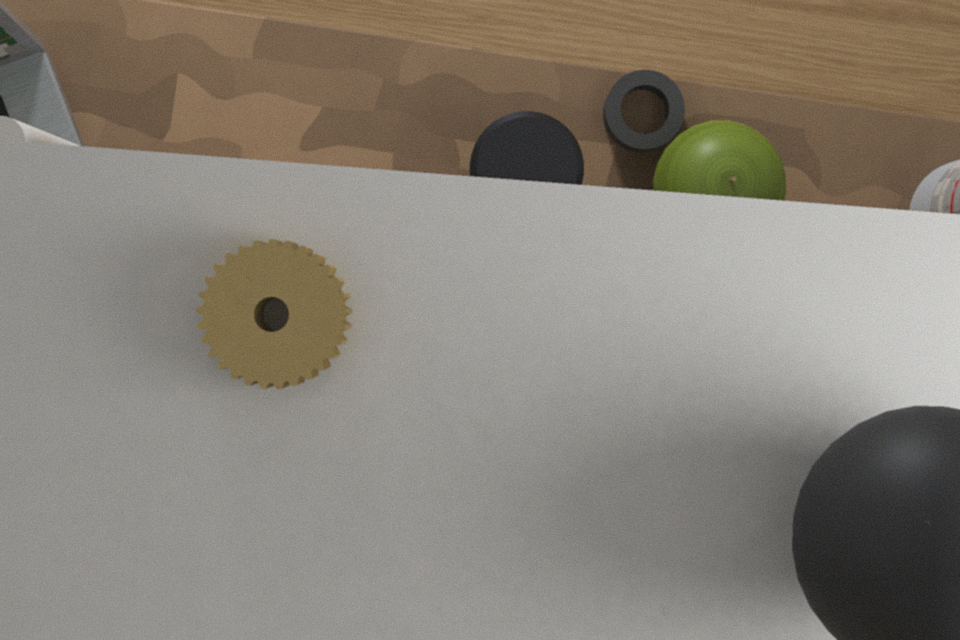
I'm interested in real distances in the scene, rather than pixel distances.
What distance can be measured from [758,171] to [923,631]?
20.67 inches

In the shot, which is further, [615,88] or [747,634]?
[615,88]

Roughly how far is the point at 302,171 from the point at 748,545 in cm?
15.7

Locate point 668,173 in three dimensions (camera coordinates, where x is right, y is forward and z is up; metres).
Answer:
(0.117, 0.796, 0.091)

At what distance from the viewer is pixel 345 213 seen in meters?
0.346

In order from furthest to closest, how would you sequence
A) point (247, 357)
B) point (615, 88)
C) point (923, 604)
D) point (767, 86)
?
1. point (767, 86)
2. point (615, 88)
3. point (247, 357)
4. point (923, 604)

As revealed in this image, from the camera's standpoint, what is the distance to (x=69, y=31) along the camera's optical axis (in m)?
0.856

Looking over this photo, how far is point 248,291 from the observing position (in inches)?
13.09

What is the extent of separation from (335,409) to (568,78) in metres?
0.550

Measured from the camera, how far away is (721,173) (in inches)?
30.65

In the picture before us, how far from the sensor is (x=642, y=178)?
0.855 m

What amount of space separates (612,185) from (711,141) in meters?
0.090

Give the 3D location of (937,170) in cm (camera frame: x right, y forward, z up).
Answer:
(30.0, 84.2, 9.8)

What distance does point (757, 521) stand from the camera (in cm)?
34.7

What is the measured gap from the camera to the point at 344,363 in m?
0.347

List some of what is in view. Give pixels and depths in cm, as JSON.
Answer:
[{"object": "gear", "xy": [248, 327], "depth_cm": 33.3}]

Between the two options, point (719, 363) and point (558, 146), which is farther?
point (558, 146)

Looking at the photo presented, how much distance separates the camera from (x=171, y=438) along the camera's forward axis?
0.347 meters
